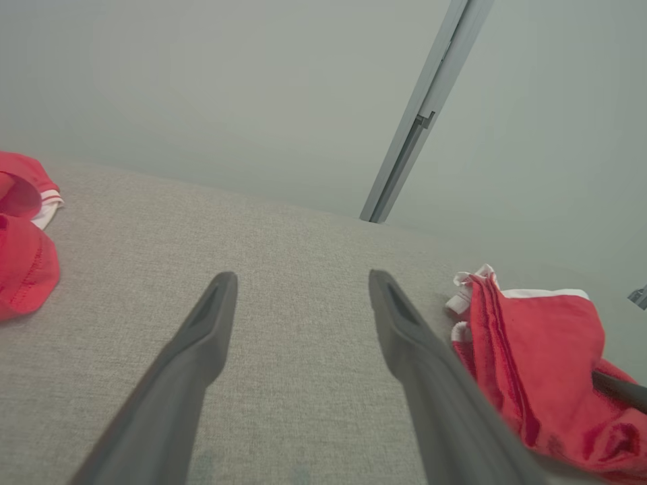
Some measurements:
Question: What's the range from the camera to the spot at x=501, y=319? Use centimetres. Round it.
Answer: 24cm

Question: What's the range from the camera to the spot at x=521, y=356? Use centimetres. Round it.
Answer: 22cm

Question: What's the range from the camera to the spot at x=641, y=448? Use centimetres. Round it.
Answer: 19cm

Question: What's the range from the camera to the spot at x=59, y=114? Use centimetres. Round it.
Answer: 56cm

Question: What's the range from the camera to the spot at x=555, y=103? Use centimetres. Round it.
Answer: 70cm

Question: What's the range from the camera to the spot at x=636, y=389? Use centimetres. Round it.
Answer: 23cm

